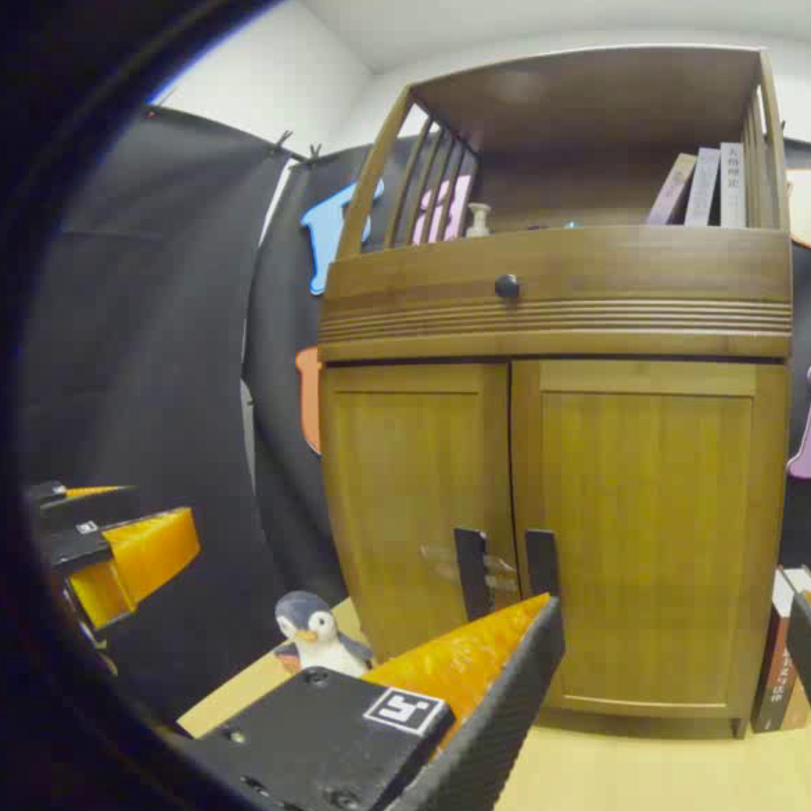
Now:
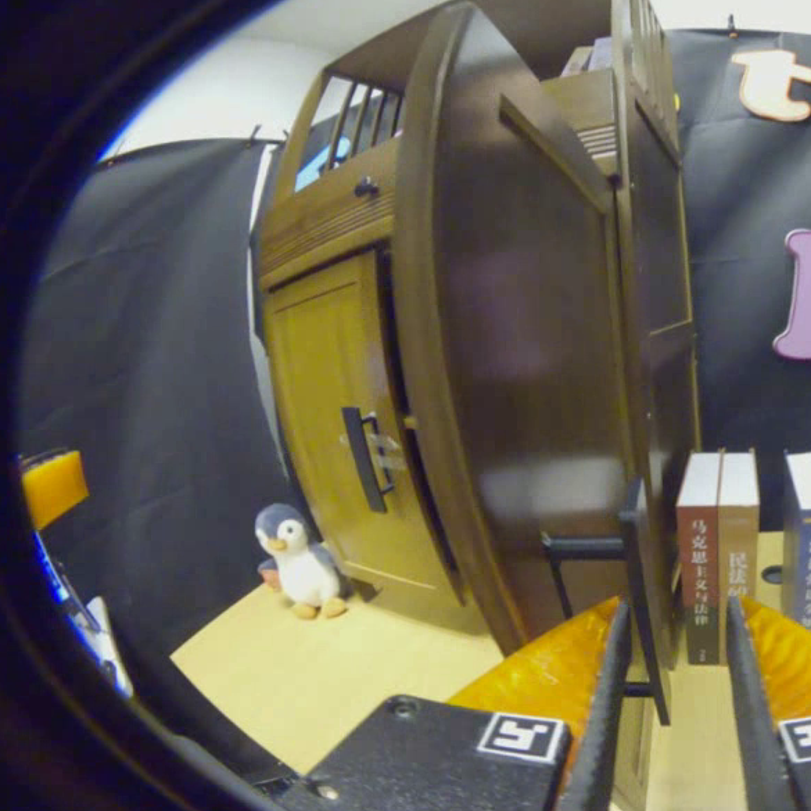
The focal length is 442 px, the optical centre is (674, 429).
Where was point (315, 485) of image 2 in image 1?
[367, 587]
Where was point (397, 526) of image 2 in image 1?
hidden
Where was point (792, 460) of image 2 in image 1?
out of view
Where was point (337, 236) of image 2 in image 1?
[454, 332]
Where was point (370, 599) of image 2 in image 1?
hidden
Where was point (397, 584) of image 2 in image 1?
hidden
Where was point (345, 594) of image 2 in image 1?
hidden
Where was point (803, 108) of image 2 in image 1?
out of view
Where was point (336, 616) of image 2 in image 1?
hidden
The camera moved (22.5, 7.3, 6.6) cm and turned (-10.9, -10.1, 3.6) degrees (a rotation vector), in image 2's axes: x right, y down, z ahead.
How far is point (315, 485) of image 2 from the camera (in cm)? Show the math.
Match in image 1: (367, 587)
Lens distortion: too large to triangulate
Depth by eye ≈ 49.8 cm
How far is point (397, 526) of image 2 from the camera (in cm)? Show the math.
Match in image 1: hidden, so can't triangulate
Depth by eye ≈ 48.3 cm
